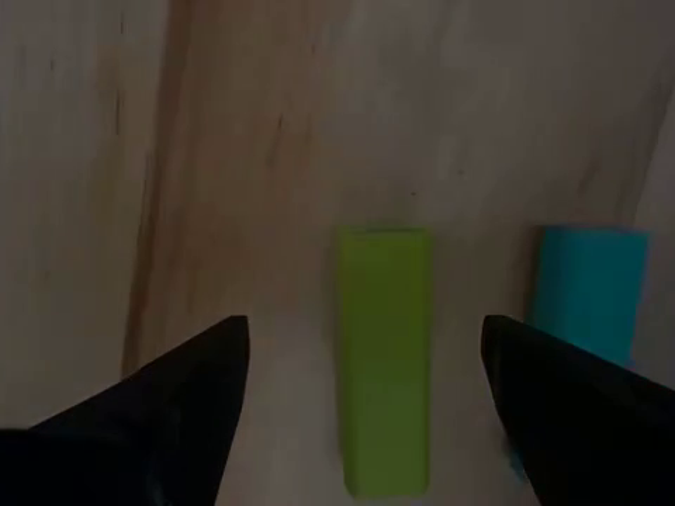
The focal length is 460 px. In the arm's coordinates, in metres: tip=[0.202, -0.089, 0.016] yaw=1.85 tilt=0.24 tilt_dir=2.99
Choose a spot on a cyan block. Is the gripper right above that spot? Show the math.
Cyan block: at (588, 295)
Going straight down, the gripper lands at: (358, 324)
Gap right in the image ≈ 0.062 m
Gap up in the image ≈ 0.006 m
Image right, in the arm's axes = (cos(yaw), sin(yaw)) = (cos(1.85), sin(1.85)) = (-0.276, 0.961)
Image up, in the arm's axes = (-sin(yaw), cos(yaw)) = (-0.961, -0.276)
Move = gap right × image right + gap up × image up = 0.062 × (-0.276, 0.961) + 0.006 × (-0.961, -0.276) = (-0.023, 0.058) m
Goal = tip + move = (0.202, -0.089) + (-0.023, 0.058) = (0.179, -0.031) m
Distance to move = √((-0.023)² + 0.058²) = 0.062 m
Lined up (within 0.02 m)? 0.062 ≥ 0.02, so no
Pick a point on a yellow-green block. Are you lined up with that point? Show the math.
Yellow-green block: at (384, 359)
Going straight down, the gripper lands at: (358, 324)
Gap right in the image ≈ 0.006 m
Gap up in the image ≈ -0.010 m
Image right, in the arm's axes = (cos(yaw), sin(yaw)) = (cos(1.85), sin(1.85)) = (-0.276, 0.961)
Image up, in the arm's axes = (-sin(yaw), cos(yaw)) = (-0.961, -0.276)
Move = gap right × image right + gap up × image up = 0.006 × (-0.276, 0.961) + (-0.010) × (-0.961, -0.276) = (0.008, 0.009) m
Goal = tip + move = (0.202, -0.089) + (0.008, 0.009) = (0.210, -0.080) m
Distance to move = √(0.008² + 0.009²) = 0.012 m
Lined up (within 0.02 m)? 0.012 < 0.02, so yes
